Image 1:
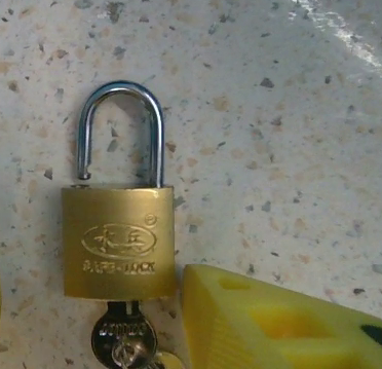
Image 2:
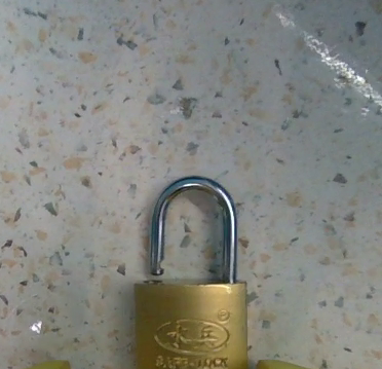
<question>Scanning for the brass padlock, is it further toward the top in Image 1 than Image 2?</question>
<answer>Yes</answer>
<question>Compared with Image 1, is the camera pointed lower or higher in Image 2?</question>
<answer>Higher</answer>
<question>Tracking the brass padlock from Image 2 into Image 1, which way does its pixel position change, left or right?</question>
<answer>Left</answer>
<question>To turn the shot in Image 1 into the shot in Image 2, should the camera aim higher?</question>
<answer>Yes</answer>
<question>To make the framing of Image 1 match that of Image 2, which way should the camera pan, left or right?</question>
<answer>Left</answer>
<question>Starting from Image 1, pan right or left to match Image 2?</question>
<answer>Left</answer>
